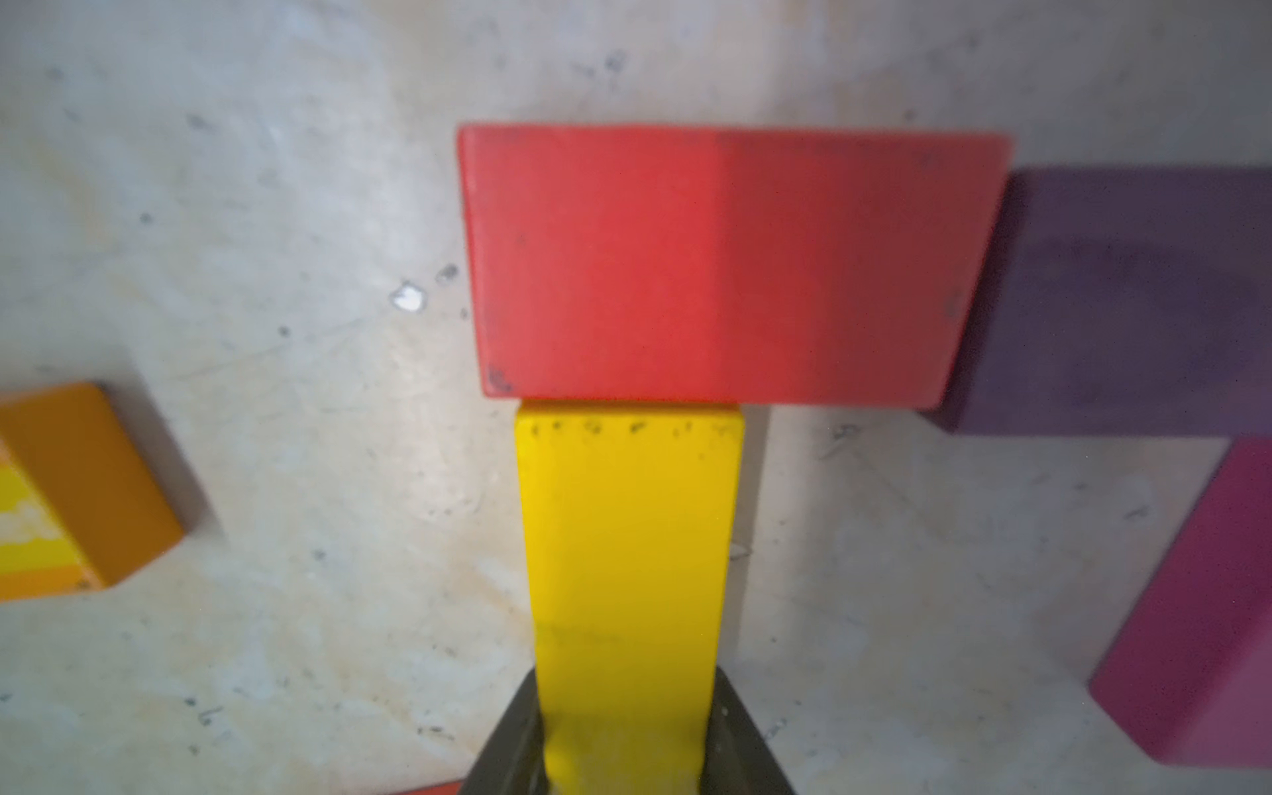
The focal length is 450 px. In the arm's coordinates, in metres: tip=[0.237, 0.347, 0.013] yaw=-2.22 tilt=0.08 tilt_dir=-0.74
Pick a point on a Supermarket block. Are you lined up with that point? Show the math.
Supermarket block: at (1119, 338)
Where the gripper would land: (631, 670)
Error right in the picture ≈ 0.058 m
Error up in the picture ≈ 0.071 m
Picture right, in the arm's axes = (cos(yaw), sin(yaw)) = (cos(-2.22), sin(-2.22)) = (-0.605, -0.797)
Picture up, in the arm's axes = (-sin(yaw), cos(yaw)) = (0.797, -0.605)
Move = error right · picture right + error up · picture up = 0.058 · (-0.605, -0.797) + 0.071 · (0.797, -0.605) = (0.021, -0.089) m
Goal = tip + move = (0.237, 0.347) + (0.021, -0.089) = (0.258, 0.258) m
Distance to move = √(0.021² + (-0.089)²) = 0.091 m
Lined up (within 0.02 m)? 0.091 ≥ 0.02, so no
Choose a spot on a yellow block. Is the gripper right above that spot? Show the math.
Yellow block: at (629, 473)
Where the gripper would land: (631, 670)
Error right in the picture ≈ -0.001 m
Error up in the picture ≈ 0.052 m
Picture right, in the arm's axes = (cos(yaw), sin(yaw)) = (cos(-2.22), sin(-2.22)) = (-0.605, -0.797)
Picture up, in the arm's axes = (-sin(yaw), cos(yaw)) = (0.797, -0.605)
Move = error right · picture right + error up · picture up = -0.001 · (-0.605, -0.797) + 0.052 · (0.797, -0.605) = (0.042, -0.031) m
Goal = tip + move = (0.237, 0.347) + (0.042, -0.031) = (0.279, 0.316) m
Distance to move = √(0.042² + (-0.031)²) = 0.052 m
Lined up (within 0.02 m)? 0.052 ≥ 0.02, so no
